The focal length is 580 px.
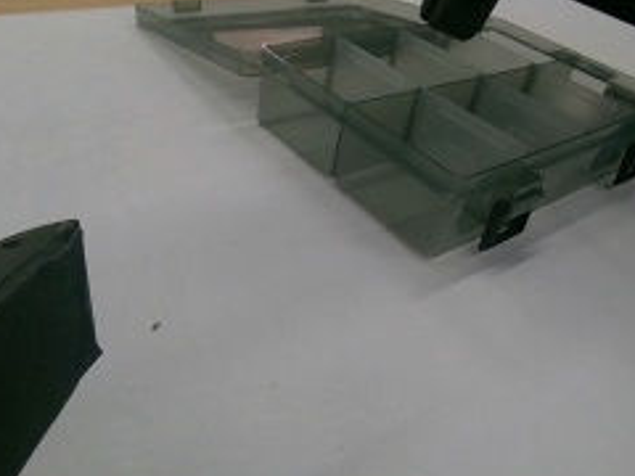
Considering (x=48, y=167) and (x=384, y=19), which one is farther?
(x=384, y=19)

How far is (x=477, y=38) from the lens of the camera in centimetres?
35.4

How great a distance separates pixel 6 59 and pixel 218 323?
0.722ft

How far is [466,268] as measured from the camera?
24.0 centimetres

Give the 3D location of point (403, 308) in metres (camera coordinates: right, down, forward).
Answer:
(0.032, 0.026, 0.215)

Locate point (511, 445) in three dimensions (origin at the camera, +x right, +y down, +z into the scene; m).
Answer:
(0.060, 0.064, 0.177)

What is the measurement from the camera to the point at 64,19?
0.364 metres

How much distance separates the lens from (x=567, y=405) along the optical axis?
0.193 meters

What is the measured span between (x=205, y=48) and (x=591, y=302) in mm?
235

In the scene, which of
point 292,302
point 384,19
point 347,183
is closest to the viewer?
point 292,302

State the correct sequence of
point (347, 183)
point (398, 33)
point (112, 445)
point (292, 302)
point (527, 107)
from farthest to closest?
point (398, 33) > point (527, 107) > point (347, 183) > point (292, 302) > point (112, 445)

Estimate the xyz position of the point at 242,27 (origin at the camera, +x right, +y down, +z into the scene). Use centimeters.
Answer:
(-5.2, -14.5, 39.5)

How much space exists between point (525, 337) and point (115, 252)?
0.156m

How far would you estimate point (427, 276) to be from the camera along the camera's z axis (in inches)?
9.12

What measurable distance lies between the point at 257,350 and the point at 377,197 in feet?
0.302

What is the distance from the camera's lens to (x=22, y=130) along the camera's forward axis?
0.862 feet

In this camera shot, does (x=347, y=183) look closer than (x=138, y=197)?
No

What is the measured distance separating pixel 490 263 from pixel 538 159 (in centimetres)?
4.7

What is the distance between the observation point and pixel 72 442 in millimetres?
155

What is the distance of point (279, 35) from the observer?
39.9 centimetres

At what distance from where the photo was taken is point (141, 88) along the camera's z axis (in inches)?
12.26

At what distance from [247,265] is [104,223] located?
0.059m
